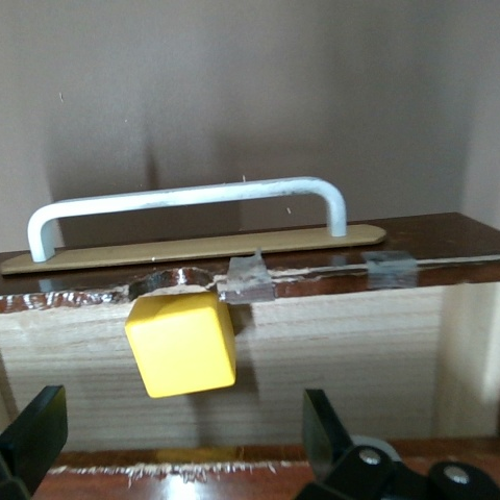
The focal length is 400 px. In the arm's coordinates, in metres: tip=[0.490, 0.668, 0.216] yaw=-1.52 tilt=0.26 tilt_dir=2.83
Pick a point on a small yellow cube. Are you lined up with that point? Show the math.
Small yellow cube: at (182, 342)
Spot straight below the gripper: (201, 336)
Gap right in the picture ≈ -0.009 m
Gap up in the picture ≈ -0.004 m
Picture right, in the arm's axes = (cos(yaw), sin(yaw)) = (cos(-1.52), sin(-1.52)) = (0.051, -0.999)
Picture up, in the arm's axes = (-sin(yaw), cos(yaw)) = (0.999, 0.051)
Move = gap right * picture right + gap up * picture up = -0.009 * (0.051, -0.999) + (-0.004) * (0.999, 0.051) = (-0.004, 0.009) m
Target = tip + move = (0.490, 0.668) + (-0.004, 0.009) = (0.486, 0.677) m
Distance to move = sqrt((-0.004)^2 + 0.009^2) = 0.010 m
Lined up (within 0.02 m)? 0.010 < 0.02, so yes
